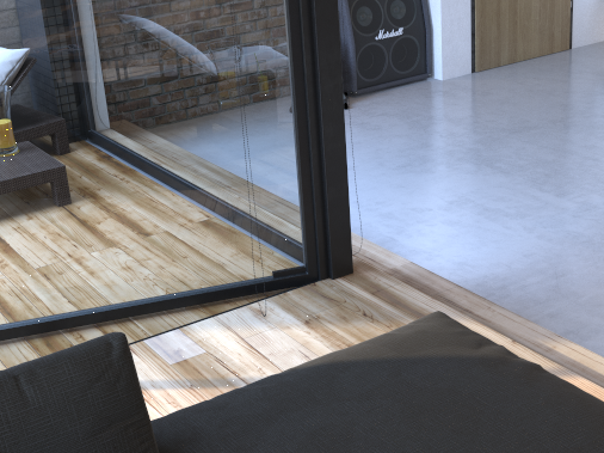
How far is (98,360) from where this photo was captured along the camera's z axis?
7.35 ft

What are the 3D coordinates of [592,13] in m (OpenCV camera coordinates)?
(2.24, -1.64, 8.17)

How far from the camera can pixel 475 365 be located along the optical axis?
2671 millimetres

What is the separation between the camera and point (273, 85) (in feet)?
12.5

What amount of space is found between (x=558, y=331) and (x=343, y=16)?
12.1ft

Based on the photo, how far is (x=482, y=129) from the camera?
6.41m

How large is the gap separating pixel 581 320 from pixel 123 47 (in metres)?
2.00

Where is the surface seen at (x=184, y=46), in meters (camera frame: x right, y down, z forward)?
(-0.41, -0.62, 3.68)

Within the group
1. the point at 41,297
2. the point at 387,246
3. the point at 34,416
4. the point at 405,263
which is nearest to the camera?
the point at 34,416

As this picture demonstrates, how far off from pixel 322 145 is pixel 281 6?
0.52 m

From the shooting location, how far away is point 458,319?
3718mm

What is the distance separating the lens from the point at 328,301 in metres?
3.92

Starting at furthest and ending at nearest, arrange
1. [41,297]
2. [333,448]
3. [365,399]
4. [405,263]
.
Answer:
1. [405,263]
2. [41,297]
3. [365,399]
4. [333,448]

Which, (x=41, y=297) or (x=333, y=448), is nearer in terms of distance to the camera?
(x=333, y=448)

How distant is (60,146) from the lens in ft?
12.1

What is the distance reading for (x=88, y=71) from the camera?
3620mm

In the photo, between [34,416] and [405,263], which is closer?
[34,416]

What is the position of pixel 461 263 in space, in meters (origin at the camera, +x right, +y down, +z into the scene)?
(0.70, 0.16, 4.64)

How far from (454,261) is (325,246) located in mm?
843

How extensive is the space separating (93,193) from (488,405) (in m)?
1.83

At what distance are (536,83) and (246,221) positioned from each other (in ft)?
12.9

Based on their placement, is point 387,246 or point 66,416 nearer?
point 66,416

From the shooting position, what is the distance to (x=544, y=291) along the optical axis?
14.2 feet
